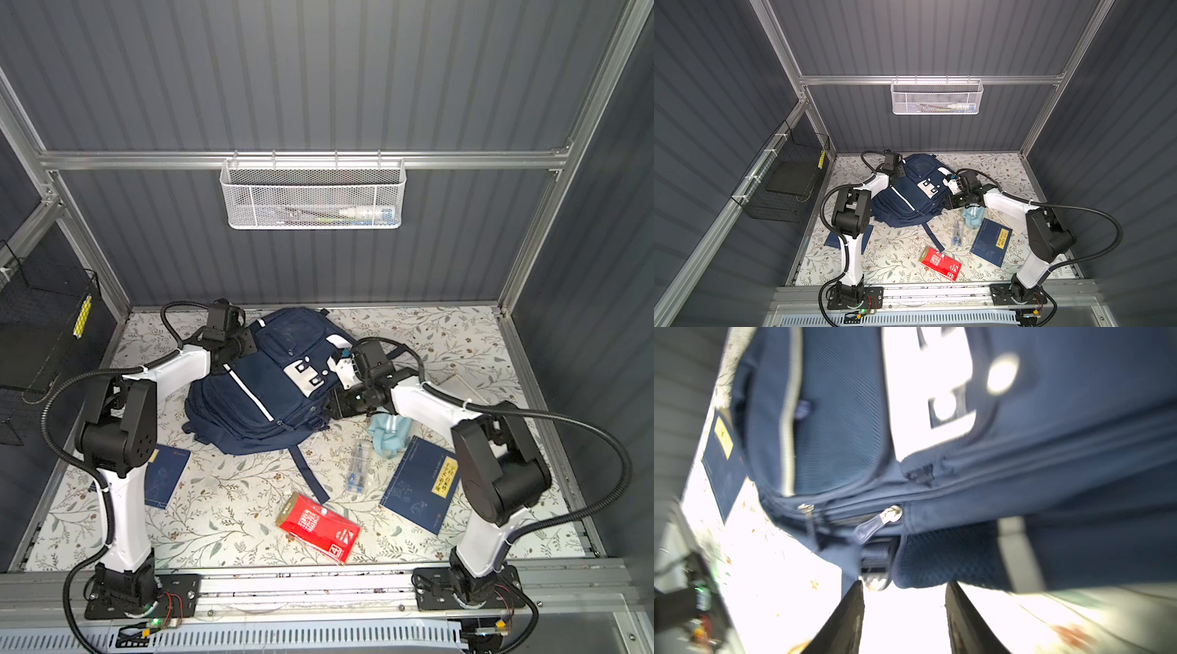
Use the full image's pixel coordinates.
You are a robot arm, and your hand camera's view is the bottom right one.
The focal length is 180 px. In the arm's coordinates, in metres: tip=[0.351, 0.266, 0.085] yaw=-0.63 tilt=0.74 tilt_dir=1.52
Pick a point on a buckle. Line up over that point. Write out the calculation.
Buckle: at (877, 554)
Going straight down, the gripper lands at: (944, 557)
Offset right in the picture ≈ -0.035 m
Offset up in the picture ≈ 0.009 m
Picture right, in the arm's axes = (cos(yaw), sin(yaw)) = (cos(-0.63), sin(-0.63)) = (0.808, -0.589)
Picture up, in the arm's axes = (-sin(yaw), cos(yaw)) = (0.589, 0.808)
Move = offset right × picture right + offset up × picture up = -0.035 × (0.808, -0.589) + 0.009 × (0.589, 0.808) = (-0.023, 0.028) m
New position = tip + move = (0.351, 0.266) + (-0.023, 0.028) = (0.328, 0.294) m
Length of the move = √((-0.023)² + 0.028²) = 0.036 m
Lined up to begin with (within 0.02 m)? 0.036 ≥ 0.02, so no
